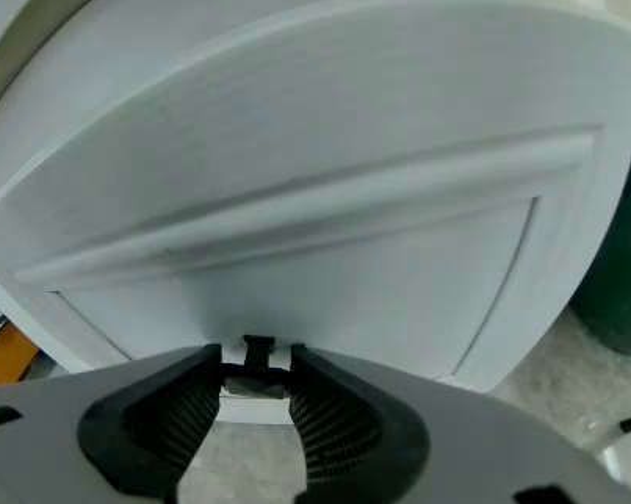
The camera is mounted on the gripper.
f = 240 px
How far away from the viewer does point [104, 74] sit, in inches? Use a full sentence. The camera sees point [104, 74] at a depth of 3.4 inches.
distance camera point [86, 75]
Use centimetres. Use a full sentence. Looking through the camera, point [86, 75] is about 8.3 centimetres away.
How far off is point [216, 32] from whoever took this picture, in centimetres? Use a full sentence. In camera coordinates, point [216, 32] has a depth of 8.8 centimetres.
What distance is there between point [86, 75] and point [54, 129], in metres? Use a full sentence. The straight-line distance between point [86, 75] and point [54, 129] is 0.061 metres.
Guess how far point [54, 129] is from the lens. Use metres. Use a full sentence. The camera sees point [54, 129] at a depth of 0.096 metres.
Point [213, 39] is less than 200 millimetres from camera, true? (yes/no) yes
